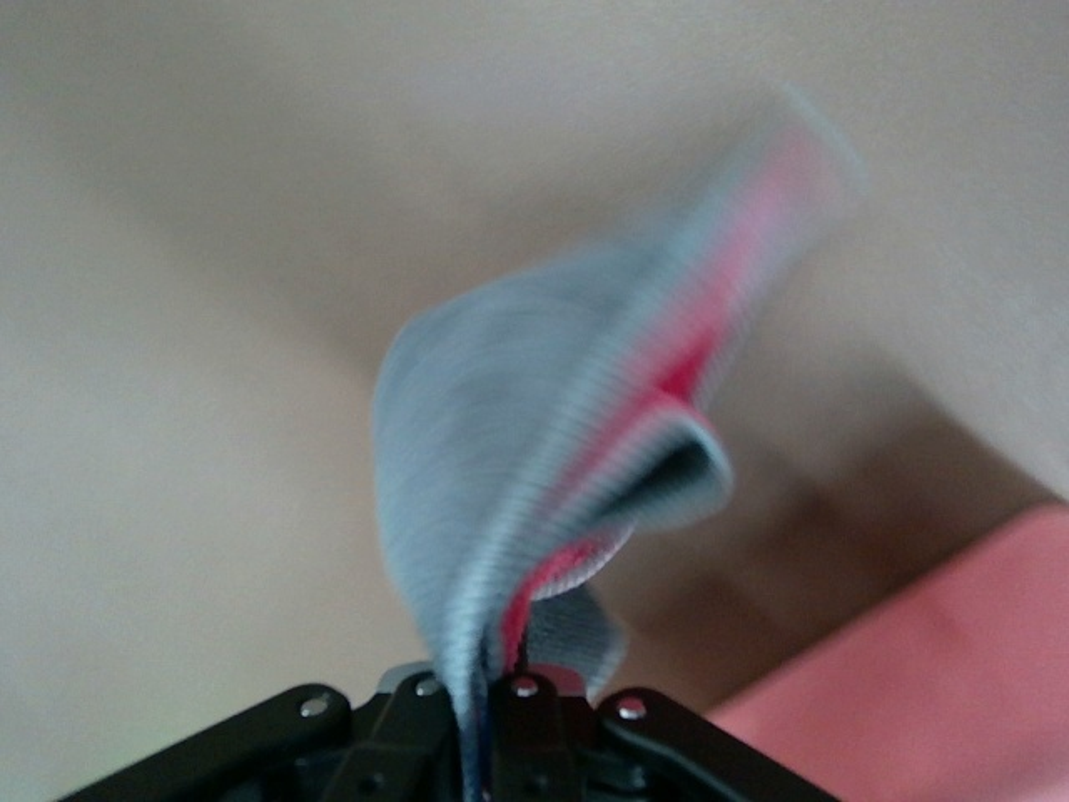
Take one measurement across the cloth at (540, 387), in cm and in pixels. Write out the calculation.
Actual size ≈ 13.4 cm
Edges: (427, 313), (719, 505)
Size in pixels = √((719 − 427)² + (505 − 313)²) = 349 px
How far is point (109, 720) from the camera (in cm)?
40.3
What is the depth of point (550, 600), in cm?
24.8
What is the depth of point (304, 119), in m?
0.233
